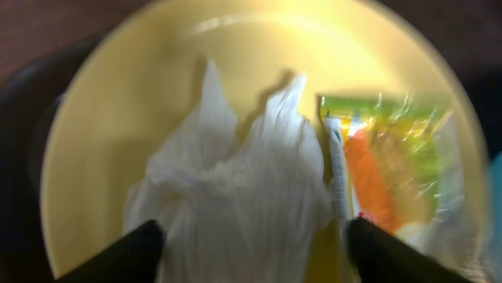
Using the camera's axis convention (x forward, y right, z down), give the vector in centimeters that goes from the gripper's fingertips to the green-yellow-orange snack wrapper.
2.3, 6.3, -2.3
